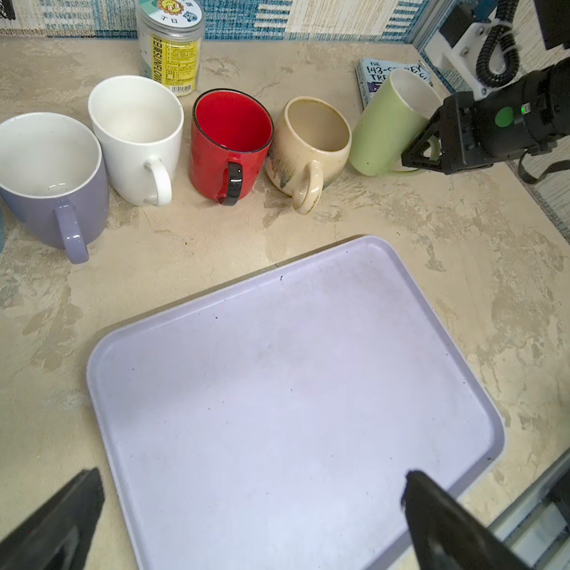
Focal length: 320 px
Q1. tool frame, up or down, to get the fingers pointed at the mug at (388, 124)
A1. up

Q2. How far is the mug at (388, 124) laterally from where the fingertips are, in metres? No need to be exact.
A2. right 0.16m

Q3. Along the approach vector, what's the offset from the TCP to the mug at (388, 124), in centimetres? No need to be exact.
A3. 35cm

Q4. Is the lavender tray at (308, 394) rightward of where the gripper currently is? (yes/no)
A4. yes

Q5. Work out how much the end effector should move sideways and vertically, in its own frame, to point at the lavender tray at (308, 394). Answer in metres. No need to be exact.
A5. right 0.06m; down 0.16m

